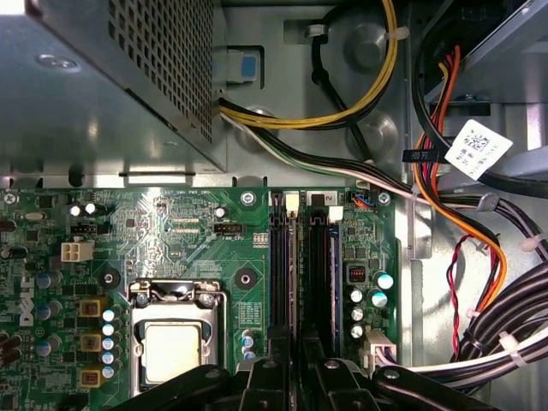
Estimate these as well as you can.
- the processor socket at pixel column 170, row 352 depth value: 17.5cm
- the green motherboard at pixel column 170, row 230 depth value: 18.4cm
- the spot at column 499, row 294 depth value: 12.9cm
